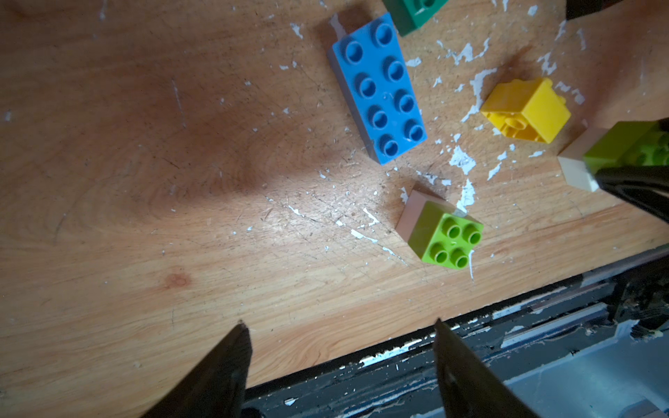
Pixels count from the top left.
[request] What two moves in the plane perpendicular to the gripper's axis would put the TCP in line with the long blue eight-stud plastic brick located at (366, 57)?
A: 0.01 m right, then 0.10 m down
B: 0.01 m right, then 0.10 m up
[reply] B
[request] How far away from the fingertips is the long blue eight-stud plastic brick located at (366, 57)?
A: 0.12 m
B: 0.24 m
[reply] A
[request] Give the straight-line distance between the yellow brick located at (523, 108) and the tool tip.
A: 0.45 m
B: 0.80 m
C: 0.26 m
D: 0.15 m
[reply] D
